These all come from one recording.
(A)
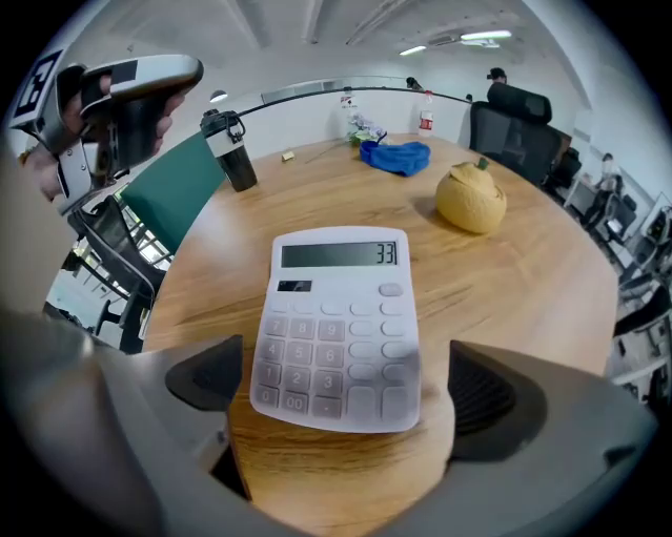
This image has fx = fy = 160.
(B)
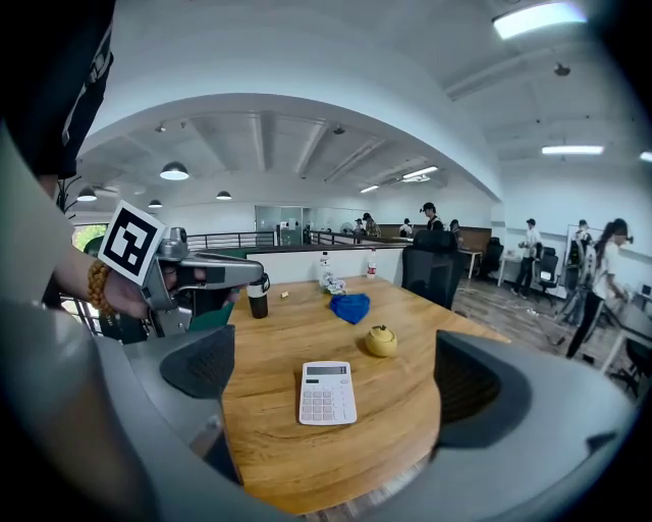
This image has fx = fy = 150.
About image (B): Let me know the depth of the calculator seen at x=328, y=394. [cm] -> 27.8
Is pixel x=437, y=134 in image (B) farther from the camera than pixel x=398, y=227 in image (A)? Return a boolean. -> true
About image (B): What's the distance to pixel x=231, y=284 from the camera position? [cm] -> 16.7
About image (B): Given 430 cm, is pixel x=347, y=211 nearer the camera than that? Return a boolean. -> false
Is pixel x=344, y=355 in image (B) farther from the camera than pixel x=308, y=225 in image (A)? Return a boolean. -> true
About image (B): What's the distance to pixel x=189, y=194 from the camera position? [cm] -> 424.7
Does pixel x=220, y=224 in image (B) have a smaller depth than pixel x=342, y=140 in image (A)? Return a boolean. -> false
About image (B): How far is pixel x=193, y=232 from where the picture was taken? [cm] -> 462.3
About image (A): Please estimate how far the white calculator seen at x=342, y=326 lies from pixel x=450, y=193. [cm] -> 19.8
